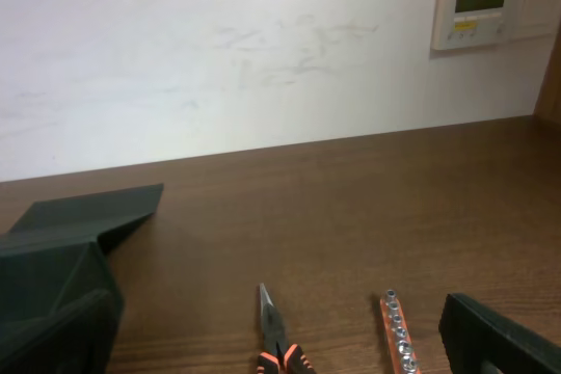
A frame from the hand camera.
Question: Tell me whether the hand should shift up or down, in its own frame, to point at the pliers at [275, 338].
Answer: down

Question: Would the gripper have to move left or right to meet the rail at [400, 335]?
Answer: right

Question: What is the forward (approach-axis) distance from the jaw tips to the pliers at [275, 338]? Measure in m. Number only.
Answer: 0.127

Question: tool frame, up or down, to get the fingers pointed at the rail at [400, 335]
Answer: down

